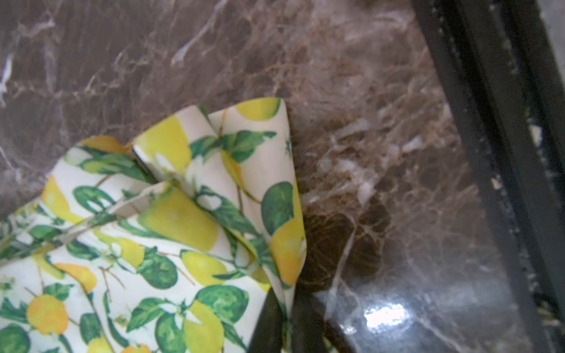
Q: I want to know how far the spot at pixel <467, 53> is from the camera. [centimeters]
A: I'd estimate 7.1 centimeters.
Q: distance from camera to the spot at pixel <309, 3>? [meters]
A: Close to 0.079 meters.
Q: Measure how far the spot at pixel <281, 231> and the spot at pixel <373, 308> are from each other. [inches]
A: Looks like 2.1 inches.
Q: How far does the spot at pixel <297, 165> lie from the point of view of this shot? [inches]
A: 3.5 inches or so.
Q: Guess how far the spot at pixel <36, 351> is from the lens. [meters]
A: Close to 0.124 meters.
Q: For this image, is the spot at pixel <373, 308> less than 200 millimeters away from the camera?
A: yes
